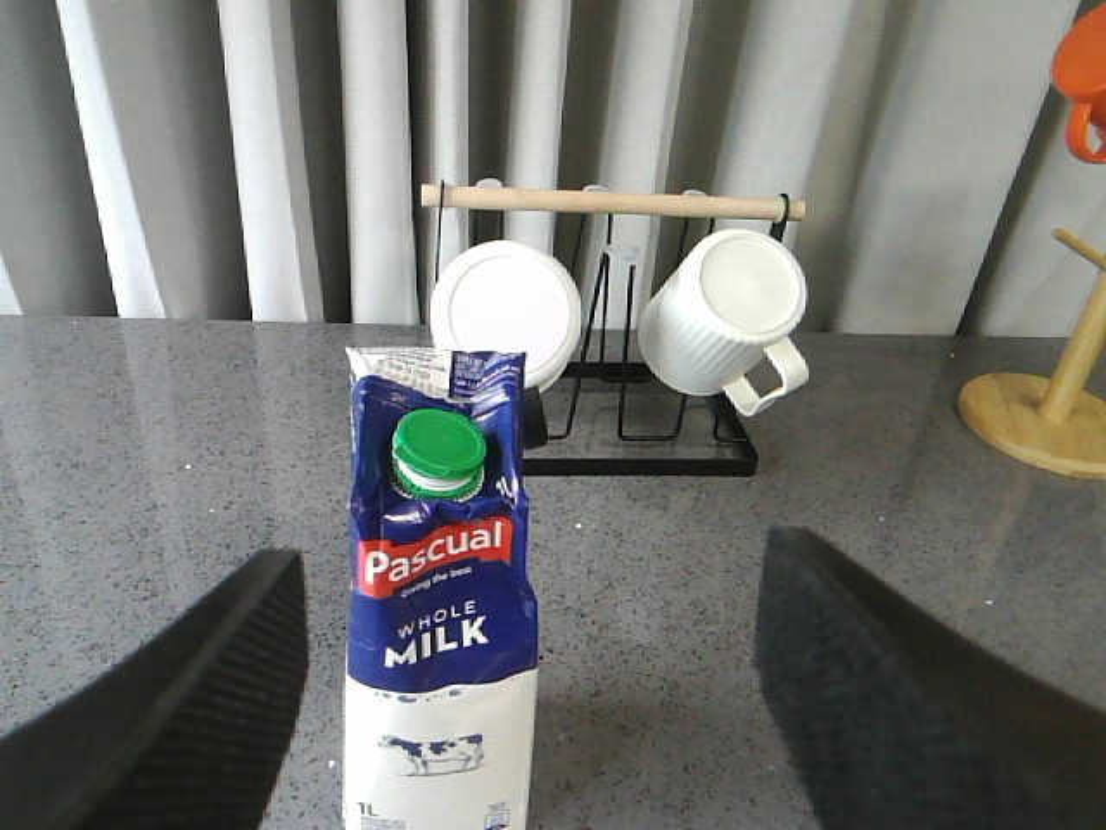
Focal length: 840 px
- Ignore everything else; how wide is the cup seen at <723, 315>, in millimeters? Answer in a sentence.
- The physical width of the cup seen at <723, 315> comes out to 100mm.
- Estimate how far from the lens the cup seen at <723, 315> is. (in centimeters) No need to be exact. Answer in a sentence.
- The camera is separated from the cup seen at <723, 315> by 49cm.
